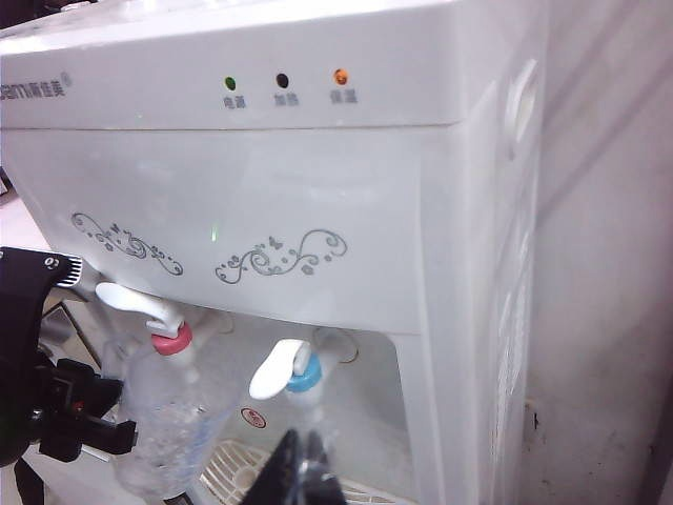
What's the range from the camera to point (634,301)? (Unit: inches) 16.8 in
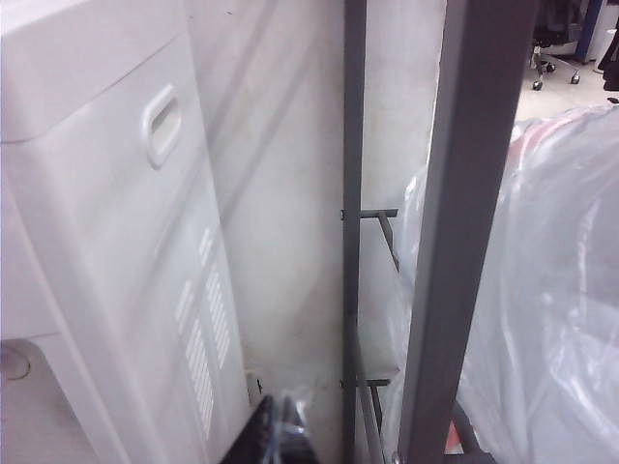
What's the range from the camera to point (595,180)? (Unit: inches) 6.4 in
